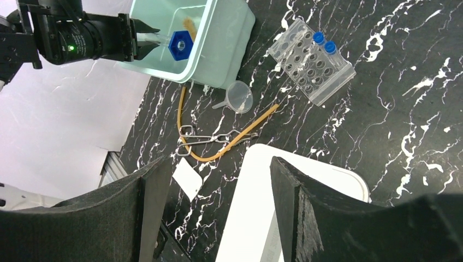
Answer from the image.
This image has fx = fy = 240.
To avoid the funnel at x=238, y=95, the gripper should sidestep left.
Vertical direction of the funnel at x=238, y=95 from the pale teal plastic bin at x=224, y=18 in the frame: down
